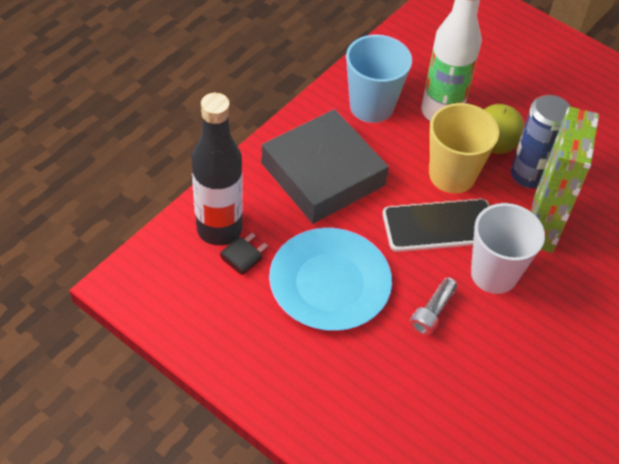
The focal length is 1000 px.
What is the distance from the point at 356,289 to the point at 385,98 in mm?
286

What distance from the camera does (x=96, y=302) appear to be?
1.220m

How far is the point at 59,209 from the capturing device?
88.14 inches

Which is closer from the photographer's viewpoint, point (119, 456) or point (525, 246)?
point (525, 246)

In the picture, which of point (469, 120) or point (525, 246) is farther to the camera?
point (469, 120)

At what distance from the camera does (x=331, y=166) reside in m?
1.313

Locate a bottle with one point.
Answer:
[217, 176]

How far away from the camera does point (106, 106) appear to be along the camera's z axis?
2429mm

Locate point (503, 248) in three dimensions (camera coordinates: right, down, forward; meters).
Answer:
(0.246, 0.020, 1.275)

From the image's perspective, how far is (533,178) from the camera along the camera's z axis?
4.391 feet

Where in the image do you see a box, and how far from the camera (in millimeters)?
(564,173), 1179 millimeters

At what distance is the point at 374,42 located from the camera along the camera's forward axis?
4.558ft

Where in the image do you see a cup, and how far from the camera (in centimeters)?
[376, 65], 141.8 centimeters

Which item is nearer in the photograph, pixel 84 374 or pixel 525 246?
pixel 525 246

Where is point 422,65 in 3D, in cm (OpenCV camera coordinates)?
(16.8, -24.7, 149.1)

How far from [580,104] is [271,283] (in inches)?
21.89

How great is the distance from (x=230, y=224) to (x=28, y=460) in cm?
88.8

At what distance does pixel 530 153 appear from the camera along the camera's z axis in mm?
1307

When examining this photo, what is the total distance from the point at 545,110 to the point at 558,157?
116 mm

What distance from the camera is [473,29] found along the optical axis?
1.299 m
